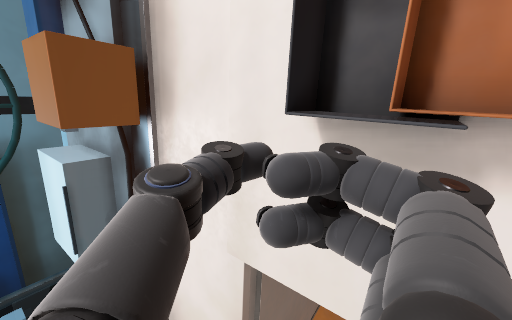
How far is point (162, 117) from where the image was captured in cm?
65.6

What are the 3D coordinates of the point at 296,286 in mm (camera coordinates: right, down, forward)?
(84, 262, 479)

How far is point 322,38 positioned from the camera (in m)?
0.356

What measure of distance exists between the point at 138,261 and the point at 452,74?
35.9cm

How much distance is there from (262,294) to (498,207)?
0.568m

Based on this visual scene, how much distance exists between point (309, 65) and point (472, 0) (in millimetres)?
183

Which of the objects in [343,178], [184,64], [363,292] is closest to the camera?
[343,178]

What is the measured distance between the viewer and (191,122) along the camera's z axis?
58.5cm

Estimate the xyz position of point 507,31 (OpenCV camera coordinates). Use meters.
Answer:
(0.262, -0.134, 0.241)

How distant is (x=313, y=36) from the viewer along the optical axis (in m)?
0.331

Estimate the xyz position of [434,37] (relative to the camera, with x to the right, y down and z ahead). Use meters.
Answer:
(0.212, -0.146, 0.276)

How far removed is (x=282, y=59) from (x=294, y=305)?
2.961 ft

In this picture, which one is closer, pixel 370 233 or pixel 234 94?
pixel 370 233

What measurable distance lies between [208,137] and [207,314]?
541 mm

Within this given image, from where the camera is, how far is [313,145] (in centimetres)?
40.2

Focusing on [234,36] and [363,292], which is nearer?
[363,292]

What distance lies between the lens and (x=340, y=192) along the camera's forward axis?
0.105 metres

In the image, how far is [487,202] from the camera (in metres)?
0.076

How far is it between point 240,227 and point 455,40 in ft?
1.599

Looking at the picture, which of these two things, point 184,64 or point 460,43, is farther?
point 184,64

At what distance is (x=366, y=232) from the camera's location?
10.5 centimetres

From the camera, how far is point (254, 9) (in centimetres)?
42.3

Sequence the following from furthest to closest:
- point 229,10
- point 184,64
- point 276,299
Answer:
point 276,299 > point 184,64 > point 229,10
